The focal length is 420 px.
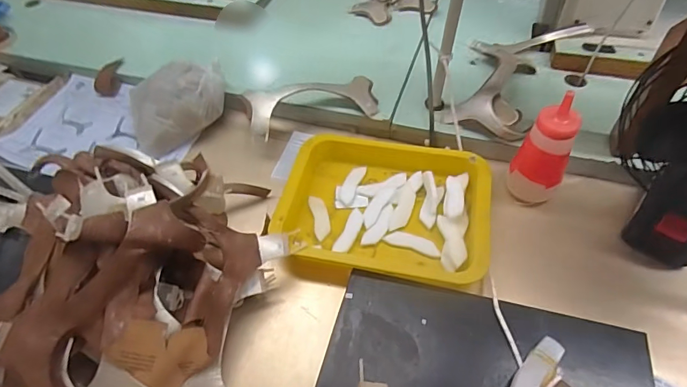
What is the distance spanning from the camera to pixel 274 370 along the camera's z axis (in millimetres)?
444

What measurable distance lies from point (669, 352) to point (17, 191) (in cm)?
81.1

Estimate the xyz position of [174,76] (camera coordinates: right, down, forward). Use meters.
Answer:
(-0.251, -0.174, 0.629)

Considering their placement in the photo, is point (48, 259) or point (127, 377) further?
point (48, 259)

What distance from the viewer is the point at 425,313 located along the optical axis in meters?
0.450

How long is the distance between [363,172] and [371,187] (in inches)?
1.24

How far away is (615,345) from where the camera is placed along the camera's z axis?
418 millimetres

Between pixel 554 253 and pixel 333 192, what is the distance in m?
0.291

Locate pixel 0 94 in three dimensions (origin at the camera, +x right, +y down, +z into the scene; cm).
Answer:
(-61.8, -17.8, 76.3)

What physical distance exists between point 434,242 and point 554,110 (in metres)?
0.204

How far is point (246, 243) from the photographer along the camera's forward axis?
1.519 feet

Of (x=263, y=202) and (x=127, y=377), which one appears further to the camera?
(x=263, y=202)

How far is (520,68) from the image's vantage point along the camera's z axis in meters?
0.689

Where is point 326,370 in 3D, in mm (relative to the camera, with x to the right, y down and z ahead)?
(-17, 175, 420)

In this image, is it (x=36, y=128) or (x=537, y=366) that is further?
(x=36, y=128)

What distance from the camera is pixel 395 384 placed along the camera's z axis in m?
0.407

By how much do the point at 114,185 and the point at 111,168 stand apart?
0.040 meters

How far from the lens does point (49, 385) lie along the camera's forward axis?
1.291ft

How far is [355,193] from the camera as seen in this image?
0.573 meters

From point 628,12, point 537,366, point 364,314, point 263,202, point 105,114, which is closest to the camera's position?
point 537,366

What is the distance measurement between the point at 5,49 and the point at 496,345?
3.148ft

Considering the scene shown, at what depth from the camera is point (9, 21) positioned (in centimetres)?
84.4

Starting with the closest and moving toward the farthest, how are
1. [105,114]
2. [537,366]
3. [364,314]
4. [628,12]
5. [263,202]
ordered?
1. [537,366]
2. [364,314]
3. [263,202]
4. [628,12]
5. [105,114]
